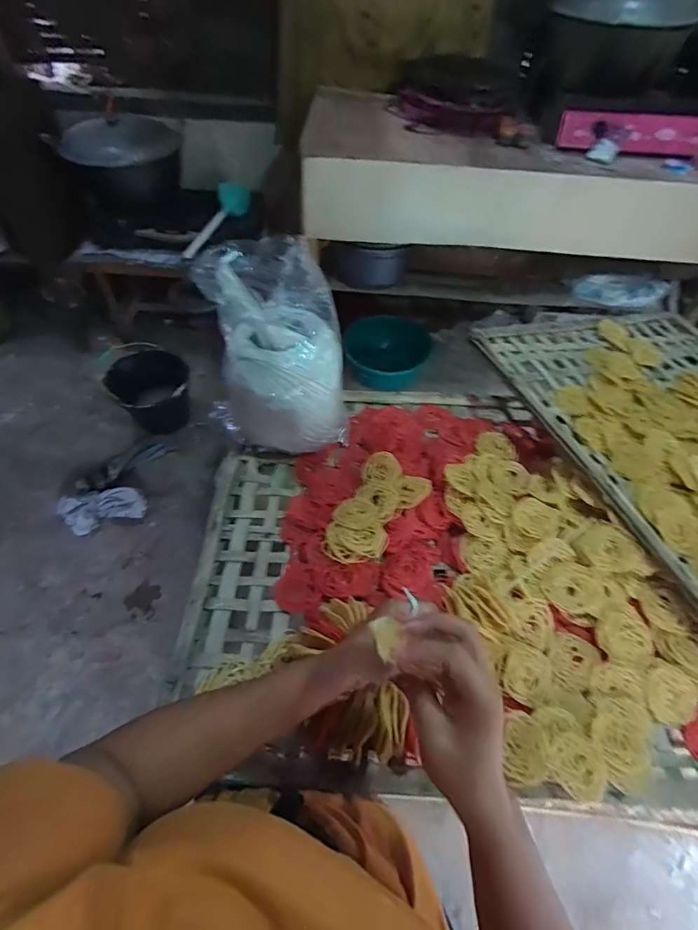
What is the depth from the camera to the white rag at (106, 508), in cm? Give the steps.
Edges: (61, 518), (147, 502)
Physical span across the line of sight ≈ 33.3 cm
Span in pixels = √((147 − 61)² + (518 − 502)²) = 87 px
Focal length ≈ 420 px
Depth = focal length × physical span / span in pixels = 420 × 33.3 / 87 = 160.8 cm
